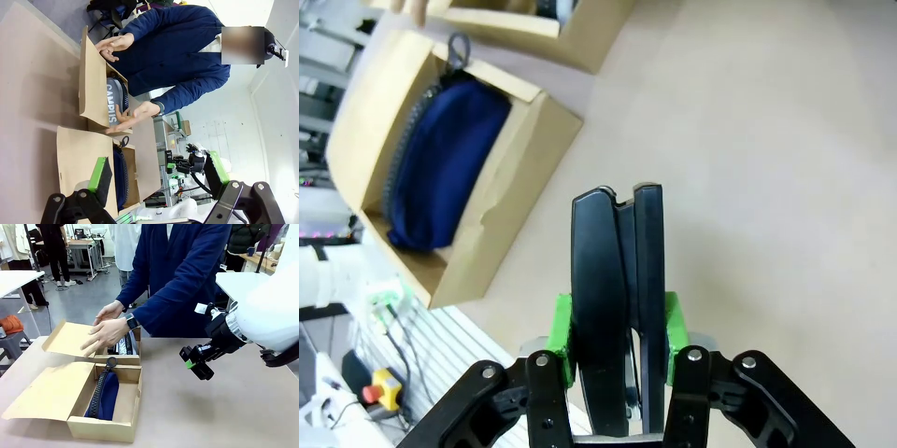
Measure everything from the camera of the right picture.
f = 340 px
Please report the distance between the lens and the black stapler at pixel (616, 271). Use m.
0.119 m
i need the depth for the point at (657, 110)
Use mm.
315 mm
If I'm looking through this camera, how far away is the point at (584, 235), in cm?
12.0 cm
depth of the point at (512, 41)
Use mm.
325 mm
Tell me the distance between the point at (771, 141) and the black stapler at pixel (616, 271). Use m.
0.238 m
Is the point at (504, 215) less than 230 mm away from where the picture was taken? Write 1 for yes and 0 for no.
0
